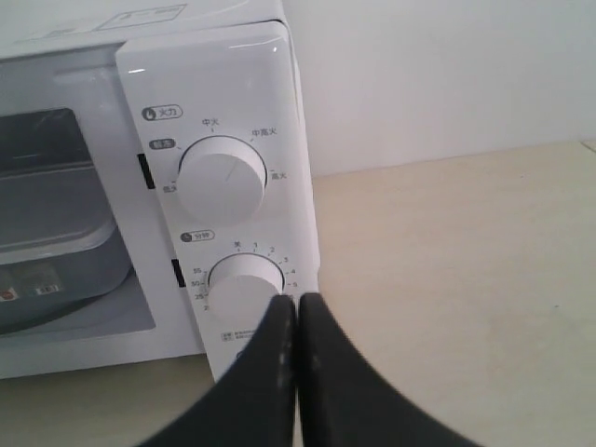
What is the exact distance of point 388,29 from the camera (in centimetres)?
52.6

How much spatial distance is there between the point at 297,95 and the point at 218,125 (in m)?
0.05

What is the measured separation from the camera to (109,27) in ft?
0.88

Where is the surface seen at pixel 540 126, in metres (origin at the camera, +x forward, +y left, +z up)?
(0.606, -0.319, 0.102)

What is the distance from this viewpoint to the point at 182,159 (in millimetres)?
235

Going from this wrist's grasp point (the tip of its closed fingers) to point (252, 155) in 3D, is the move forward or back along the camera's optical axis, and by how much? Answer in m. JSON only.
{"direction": "forward", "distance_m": 0.109}

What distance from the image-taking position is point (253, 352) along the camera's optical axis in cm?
8.7

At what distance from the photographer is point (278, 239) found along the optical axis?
265 mm

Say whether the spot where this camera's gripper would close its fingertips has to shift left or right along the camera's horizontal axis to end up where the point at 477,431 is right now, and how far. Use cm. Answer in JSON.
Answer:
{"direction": "right", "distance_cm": 11.8}

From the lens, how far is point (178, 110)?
0.22 m

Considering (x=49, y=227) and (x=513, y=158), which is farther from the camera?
(x=513, y=158)

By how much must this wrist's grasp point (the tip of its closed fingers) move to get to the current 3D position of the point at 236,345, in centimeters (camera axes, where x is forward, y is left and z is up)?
(18.9, 4.0, -6.3)

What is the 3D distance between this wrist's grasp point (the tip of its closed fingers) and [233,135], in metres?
0.13

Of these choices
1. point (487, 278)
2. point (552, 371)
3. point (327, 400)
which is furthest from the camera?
point (487, 278)

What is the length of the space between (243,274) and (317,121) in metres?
0.36

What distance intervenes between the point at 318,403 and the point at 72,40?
241mm

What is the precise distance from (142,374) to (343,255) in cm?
22.0

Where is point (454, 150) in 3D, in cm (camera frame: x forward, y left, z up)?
(62.1, -21.3, 7.3)

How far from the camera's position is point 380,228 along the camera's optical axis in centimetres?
51.4

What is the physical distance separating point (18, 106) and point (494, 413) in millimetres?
348

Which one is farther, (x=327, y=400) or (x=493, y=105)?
(x=493, y=105)

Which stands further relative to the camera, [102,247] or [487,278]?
[487,278]

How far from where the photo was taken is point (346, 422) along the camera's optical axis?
0.212 ft

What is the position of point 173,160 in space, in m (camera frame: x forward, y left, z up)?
(0.236, 0.063, 0.022)

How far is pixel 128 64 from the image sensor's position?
0.21 m

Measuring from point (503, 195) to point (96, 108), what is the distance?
45.5cm

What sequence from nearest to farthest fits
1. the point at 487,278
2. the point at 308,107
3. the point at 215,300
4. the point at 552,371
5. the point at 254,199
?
the point at 254,199 < the point at 215,300 < the point at 552,371 < the point at 487,278 < the point at 308,107
